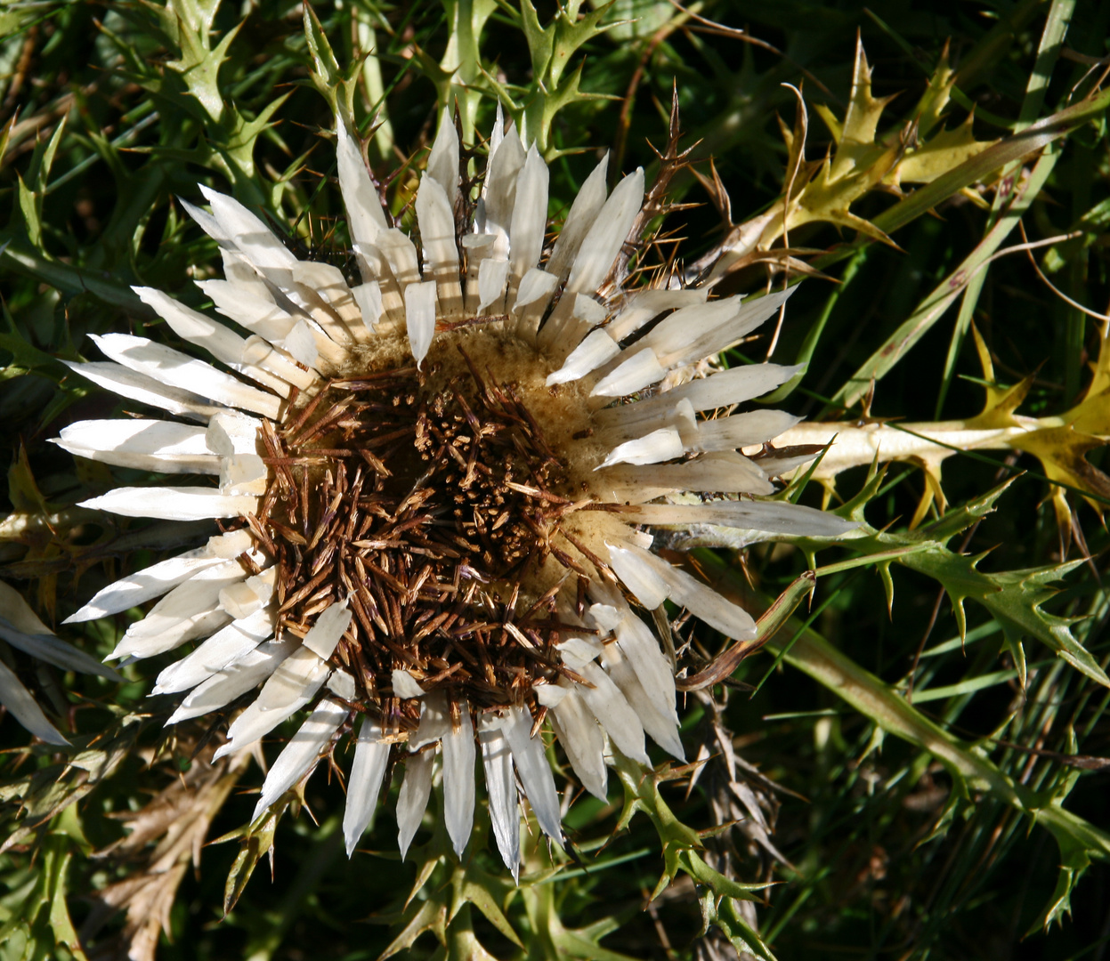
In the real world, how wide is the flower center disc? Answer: 3.8 centimetres
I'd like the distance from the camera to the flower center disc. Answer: 13.1 centimetres
